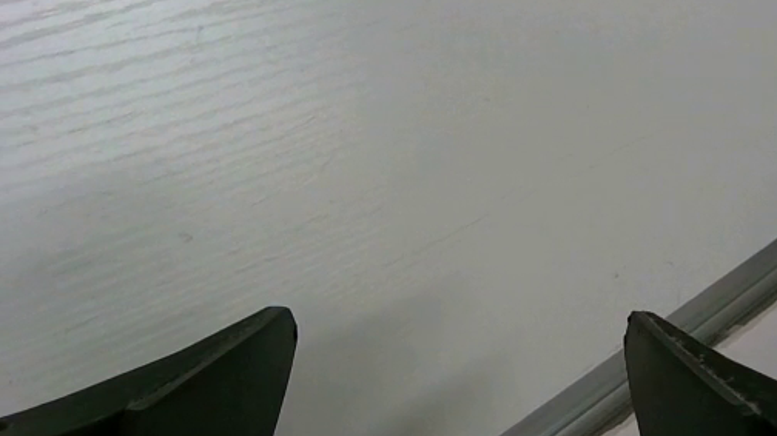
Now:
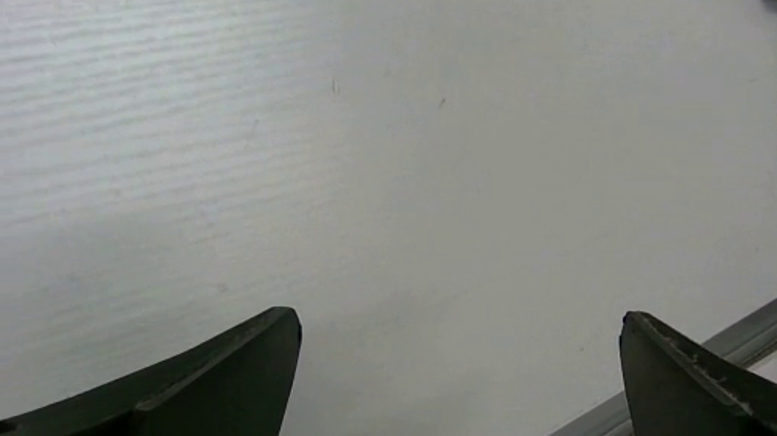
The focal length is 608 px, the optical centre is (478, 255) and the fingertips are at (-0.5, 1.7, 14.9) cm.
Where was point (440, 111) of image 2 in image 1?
[429, 4]
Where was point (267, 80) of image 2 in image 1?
out of view
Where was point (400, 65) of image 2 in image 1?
out of view
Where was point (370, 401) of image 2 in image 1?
[382, 366]
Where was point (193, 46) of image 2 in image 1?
out of view
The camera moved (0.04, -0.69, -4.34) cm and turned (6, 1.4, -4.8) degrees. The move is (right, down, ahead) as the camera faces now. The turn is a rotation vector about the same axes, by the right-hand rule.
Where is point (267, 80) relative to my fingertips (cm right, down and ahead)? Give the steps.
Same point in image 1: out of view, so can't triangulate
Depth by eye ≈ 24.5 cm
Right of the camera = (x − centre x) × depth / focal length = (267 − 478) × 24.5 / 608 = -8.5 cm
Down from the camera = (y − centre y) × depth / focal length = (80 − 255) × 24.5 / 608 = -7.1 cm
Offset = (right, down, depth) − fingertips = (-8.5, -7.1, 24.5) − (-0.5, 1.7, 14.9) = (-8.0, -8.8, 9.6) cm
Would closing now pinch that exact spot? no
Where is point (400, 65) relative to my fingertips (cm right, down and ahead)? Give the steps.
Same point in image 1: out of view, so can't triangulate
Depth by eye ≈ 27.6 cm
Right of the camera = (x − centre x) × depth / focal length = (400 − 478) × 27.6 / 608 = -3.5 cm
Down from the camera = (y − centre y) × depth / focal length = (65 − 255) × 27.6 / 608 = -8.6 cm
Offset = (right, down, depth) − fingertips = (-3.5, -8.6, 27.6) − (-0.5, 1.7, 14.9) = (-3.0, -10.3, 12.7) cm
Would closing now pinch that exact spot? no
